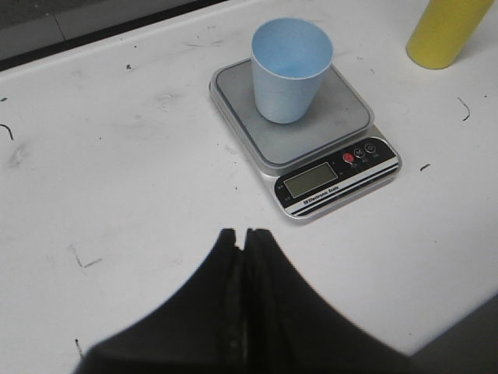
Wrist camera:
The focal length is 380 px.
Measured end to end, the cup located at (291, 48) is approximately 9.9 centimeters.
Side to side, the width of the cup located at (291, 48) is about 6.8 centimeters.
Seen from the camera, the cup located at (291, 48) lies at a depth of 38.4 centimeters.
